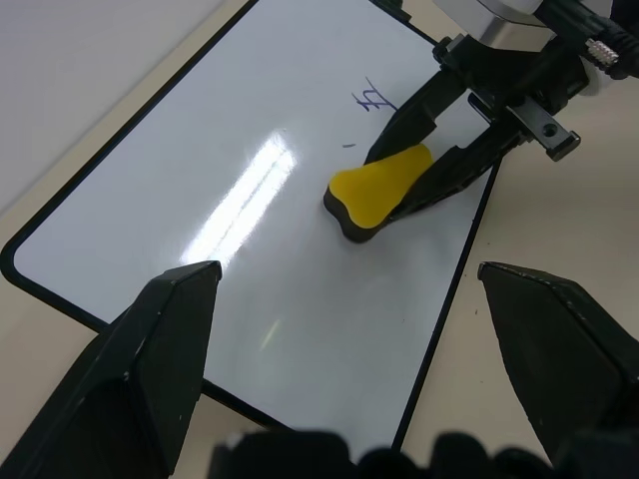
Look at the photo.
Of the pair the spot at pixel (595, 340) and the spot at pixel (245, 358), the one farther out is the spot at pixel (245, 358).
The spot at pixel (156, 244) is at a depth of 18.2 centimetres.
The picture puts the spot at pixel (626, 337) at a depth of 6.5 centimetres.
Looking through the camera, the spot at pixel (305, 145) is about 22.6 centimetres away.
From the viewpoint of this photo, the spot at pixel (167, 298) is 7.2 centimetres away.
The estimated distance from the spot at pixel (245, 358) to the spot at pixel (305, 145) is 12.1 centimetres.
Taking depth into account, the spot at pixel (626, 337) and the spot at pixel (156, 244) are 17.3 centimetres apart.
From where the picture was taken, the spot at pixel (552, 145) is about 16.5 centimetres away.
